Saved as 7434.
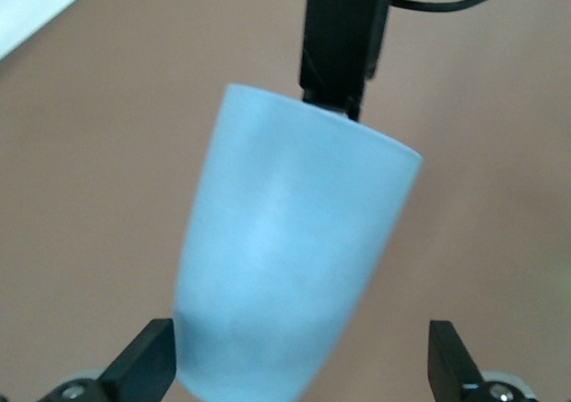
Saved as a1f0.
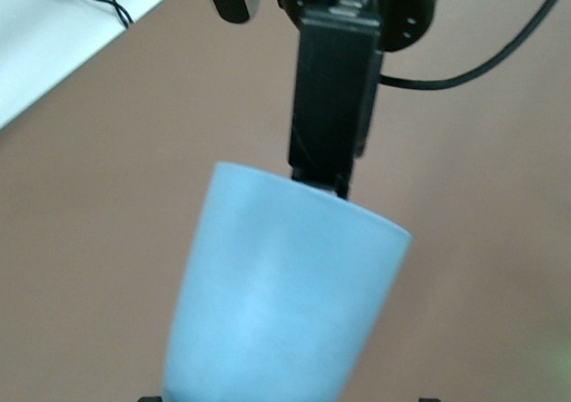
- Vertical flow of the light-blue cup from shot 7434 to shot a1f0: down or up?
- down
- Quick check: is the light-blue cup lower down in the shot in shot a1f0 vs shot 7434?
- yes
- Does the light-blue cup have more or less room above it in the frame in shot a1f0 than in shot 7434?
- more
